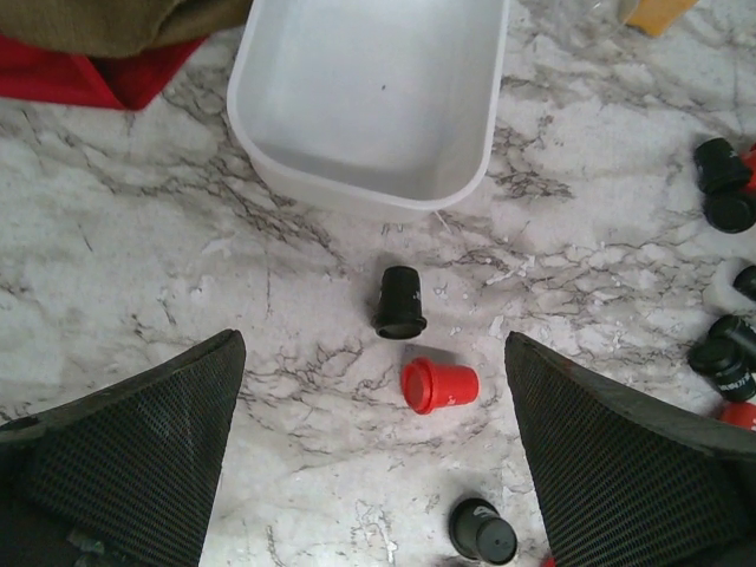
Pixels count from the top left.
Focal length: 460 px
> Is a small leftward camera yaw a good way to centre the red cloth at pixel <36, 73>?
yes
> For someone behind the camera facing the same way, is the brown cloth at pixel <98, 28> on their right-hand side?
no
